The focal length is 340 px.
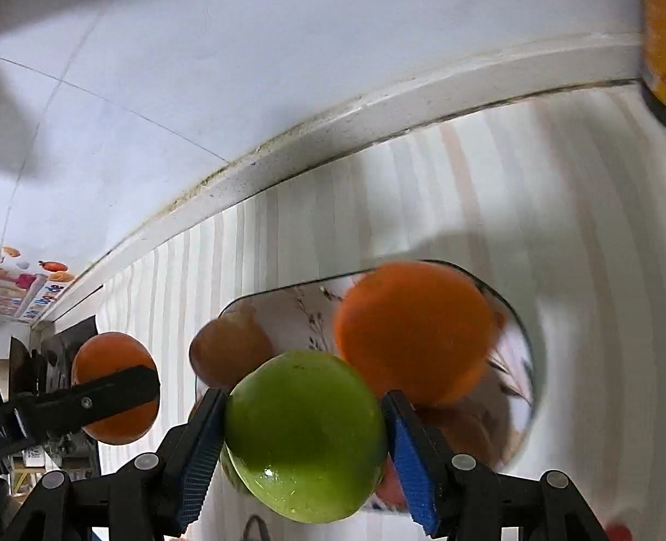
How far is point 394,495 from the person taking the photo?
0.130m

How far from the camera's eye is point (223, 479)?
0.902ft

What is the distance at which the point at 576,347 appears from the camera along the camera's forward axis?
16.2 cm

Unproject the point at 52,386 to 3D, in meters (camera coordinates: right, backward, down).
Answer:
(-0.682, -0.571, 0.261)

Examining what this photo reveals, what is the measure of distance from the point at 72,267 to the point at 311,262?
1.653 feet

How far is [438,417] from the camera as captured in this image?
142 mm

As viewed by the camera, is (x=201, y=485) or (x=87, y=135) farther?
(x=87, y=135)

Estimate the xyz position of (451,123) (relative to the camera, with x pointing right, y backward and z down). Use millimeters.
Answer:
(98, -245, -121)

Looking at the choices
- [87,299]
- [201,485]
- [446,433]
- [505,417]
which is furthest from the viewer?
[87,299]

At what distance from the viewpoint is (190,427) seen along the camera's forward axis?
0.270 ft

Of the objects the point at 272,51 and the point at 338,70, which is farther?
the point at 338,70

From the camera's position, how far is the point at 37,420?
75mm

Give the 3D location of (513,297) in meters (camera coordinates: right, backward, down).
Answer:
(0.116, -0.193, 0.014)

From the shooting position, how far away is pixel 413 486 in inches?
2.92

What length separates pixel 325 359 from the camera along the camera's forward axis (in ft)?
0.338

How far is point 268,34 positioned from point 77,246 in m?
0.445

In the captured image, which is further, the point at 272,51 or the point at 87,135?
the point at 87,135

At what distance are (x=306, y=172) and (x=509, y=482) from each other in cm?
29.7

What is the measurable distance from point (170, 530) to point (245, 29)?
0.816 ft

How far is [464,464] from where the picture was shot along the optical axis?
71 mm

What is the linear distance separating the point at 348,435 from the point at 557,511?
2.41 inches

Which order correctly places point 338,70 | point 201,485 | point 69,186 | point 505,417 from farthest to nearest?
1. point 69,186
2. point 338,70
3. point 505,417
4. point 201,485

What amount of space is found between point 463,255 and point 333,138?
0.147 meters
